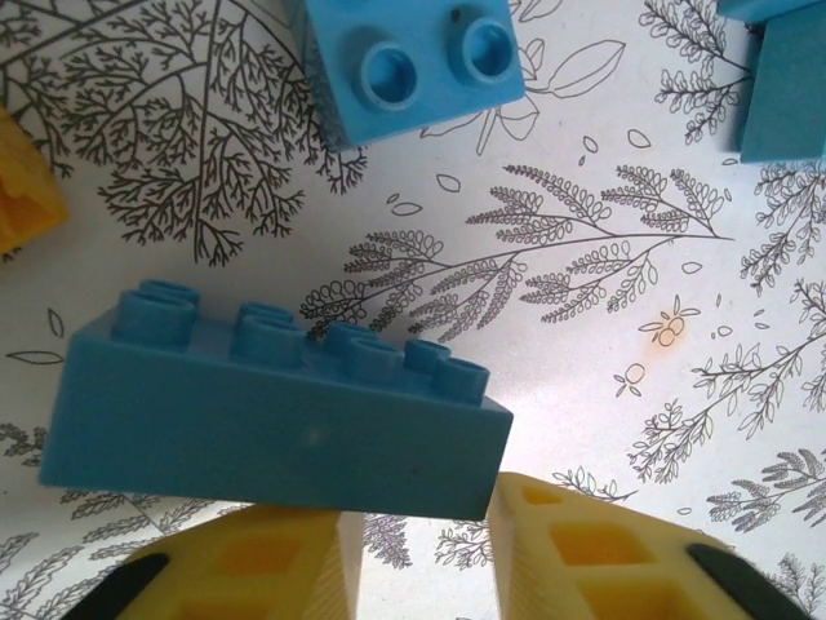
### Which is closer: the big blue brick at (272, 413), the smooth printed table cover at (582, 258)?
The big blue brick is the nearer one.

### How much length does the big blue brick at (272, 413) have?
I make the big blue brick at (272, 413) about 6.2 cm.

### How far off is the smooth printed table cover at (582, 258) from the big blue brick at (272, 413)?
About 8.0 cm.

